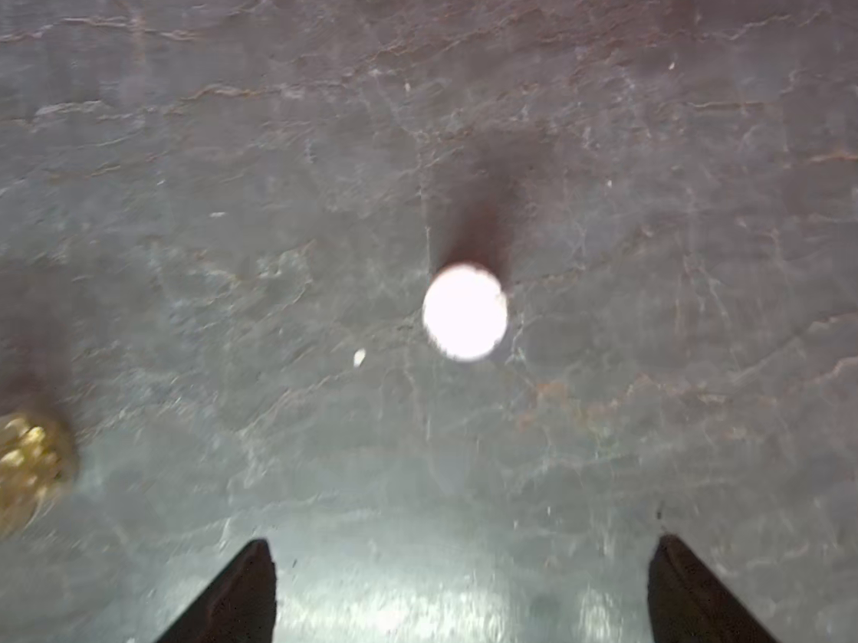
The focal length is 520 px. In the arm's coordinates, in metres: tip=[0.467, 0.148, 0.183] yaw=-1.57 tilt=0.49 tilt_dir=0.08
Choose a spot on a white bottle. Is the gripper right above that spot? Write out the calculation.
White bottle: pixel (464, 313)
Spot straight below the gripper: (464, 394)
Gap right in the image: about 0.001 m
Gap up in the image: about 0.041 m
Image right, in the arm's axes = (cos(yaw), sin(yaw)) = (cos(-1.57), sin(-1.57)) = (0.001, -1.000)
Image up, in the arm's axes = (-sin(yaw), cos(yaw)) = (1.000, 0.001)
Move = gap right * image right + gap up * image up = 0.001 * (0.001, -1.000) + 0.041 * (1.000, 0.001) = (0.041, -0.001) m
New position = tip + move = (0.467, 0.148) + (0.041, -0.001) = (0.508, 0.147) m
Distance to move = sqrt(0.041^2 + (-0.001)^2) = 0.041 m
Lined up (within 0.02 m)? 0.041 >= 0.02, so no
